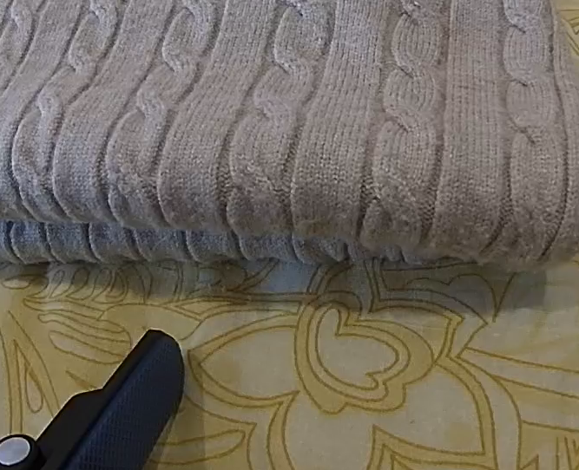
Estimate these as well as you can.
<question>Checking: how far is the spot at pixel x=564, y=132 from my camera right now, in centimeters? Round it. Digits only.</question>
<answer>10</answer>
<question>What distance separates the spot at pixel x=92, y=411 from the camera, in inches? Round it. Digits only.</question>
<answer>3</answer>
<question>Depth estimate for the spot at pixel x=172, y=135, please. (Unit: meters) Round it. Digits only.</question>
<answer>0.11</answer>
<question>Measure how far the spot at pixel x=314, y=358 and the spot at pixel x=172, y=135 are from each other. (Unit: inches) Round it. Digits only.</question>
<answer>2</answer>
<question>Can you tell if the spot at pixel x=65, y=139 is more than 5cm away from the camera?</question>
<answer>Yes</answer>
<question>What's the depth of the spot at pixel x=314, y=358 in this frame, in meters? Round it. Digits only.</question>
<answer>0.12</answer>
